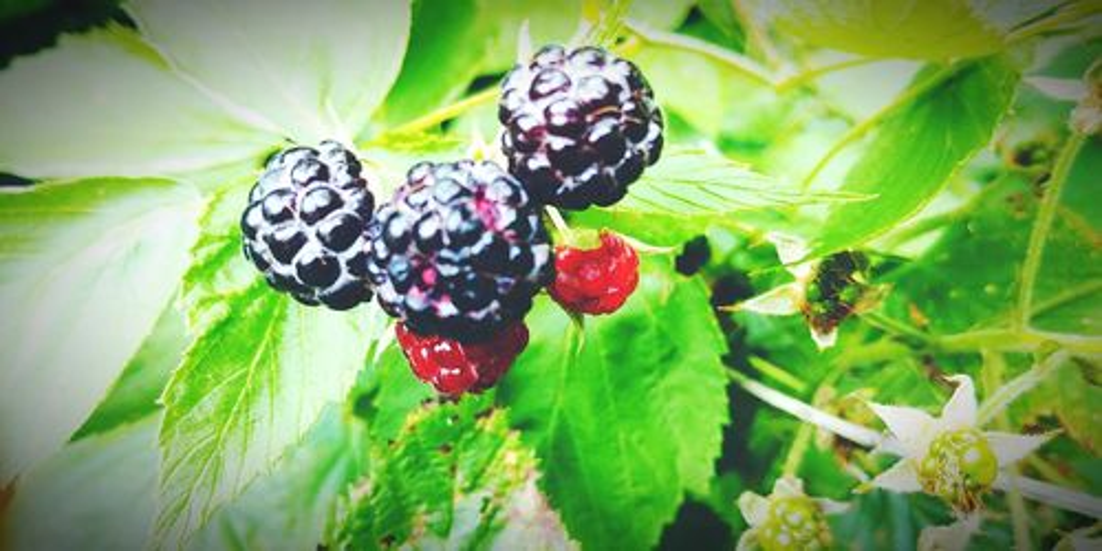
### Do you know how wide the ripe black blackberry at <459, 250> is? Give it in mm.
13 millimetres

